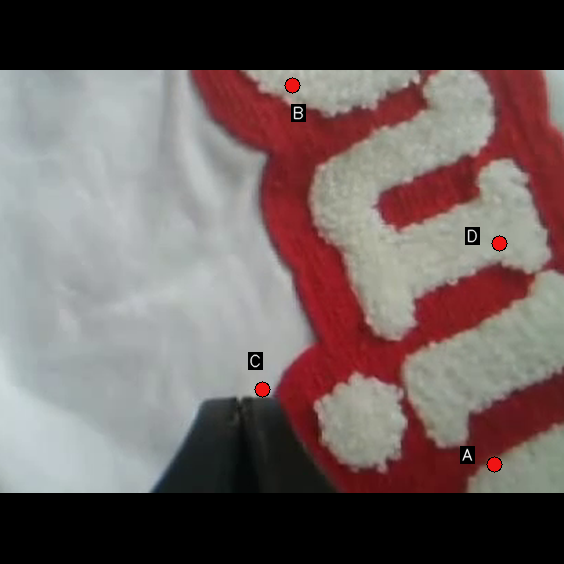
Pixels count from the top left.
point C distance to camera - 160 mm.
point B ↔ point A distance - 102 mm.
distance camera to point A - 166 mm.
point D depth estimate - 167 mm.
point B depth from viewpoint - 163 mm.
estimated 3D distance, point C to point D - 67 mm.
